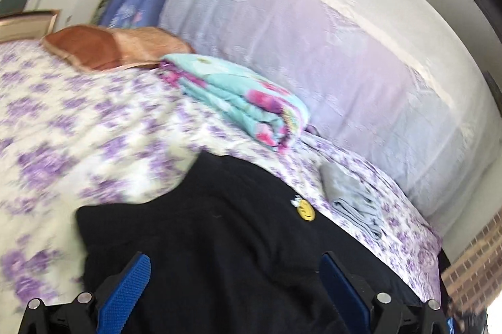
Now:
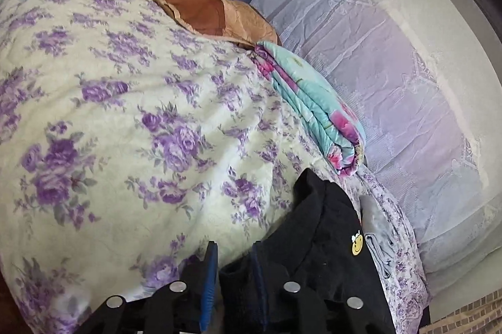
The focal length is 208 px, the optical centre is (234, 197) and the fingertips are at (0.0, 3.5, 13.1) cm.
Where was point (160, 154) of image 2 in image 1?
[25, 180]
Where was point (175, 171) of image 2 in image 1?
[38, 189]
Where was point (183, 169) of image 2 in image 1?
[46, 186]
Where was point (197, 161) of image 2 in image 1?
[61, 177]
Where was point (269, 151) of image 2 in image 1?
[150, 149]
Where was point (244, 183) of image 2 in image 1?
[105, 183]
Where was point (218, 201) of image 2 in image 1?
[70, 204]
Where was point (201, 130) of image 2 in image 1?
[70, 152]
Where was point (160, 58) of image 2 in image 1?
[51, 107]
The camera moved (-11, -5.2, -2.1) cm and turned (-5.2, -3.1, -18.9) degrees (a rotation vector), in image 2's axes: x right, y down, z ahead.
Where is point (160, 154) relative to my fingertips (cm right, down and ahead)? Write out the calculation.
Same point in image 1: (25, 180)
Lens distortion: too large to triangulate
Depth ≈ 13.7 cm
Right of the camera ≈ -5.2 cm
Down from the camera ≈ -3.0 cm
From the fingertips = (right, down, depth) - fingertips = (-5.2, -3.0, 13.7) - (0.0, 3.5, 13.1) = (-5.2, -6.5, 0.6) cm
Between the fingers? no
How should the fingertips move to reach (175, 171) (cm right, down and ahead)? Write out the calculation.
Same point in image 1: (38, 189)
Lens distortion: too large to triangulate
Depth ≈ 14.6 cm
Right of the camera ≈ -4.3 cm
Down from the camera ≈ -1.9 cm
From the fingertips = (right, down, depth) - fingertips = (-4.3, -1.9, 14.6) - (0.0, 3.5, 13.1) = (-4.3, -5.4, 1.5) cm
Between the fingers? no
